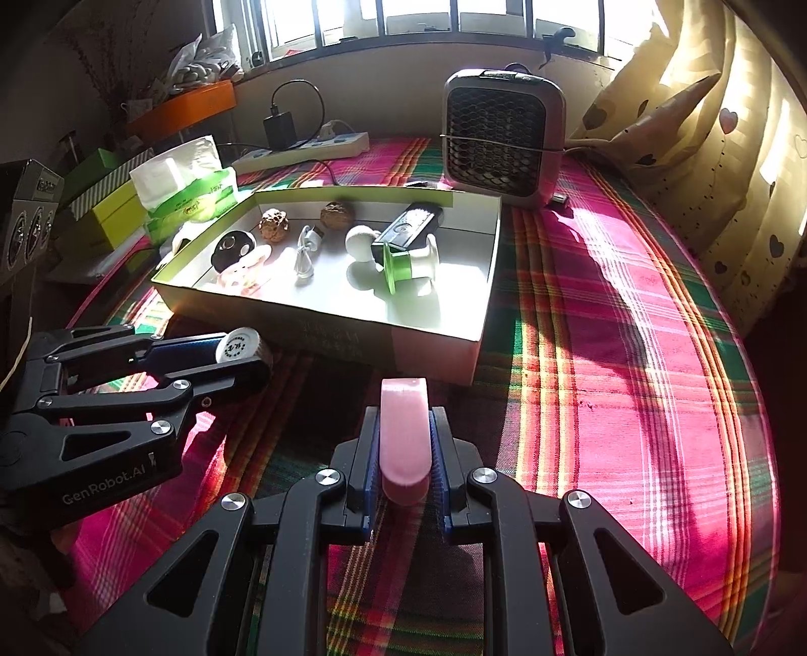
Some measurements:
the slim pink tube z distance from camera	10 centimeters
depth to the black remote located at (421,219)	21 centimeters
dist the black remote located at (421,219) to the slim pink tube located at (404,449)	17 centimeters
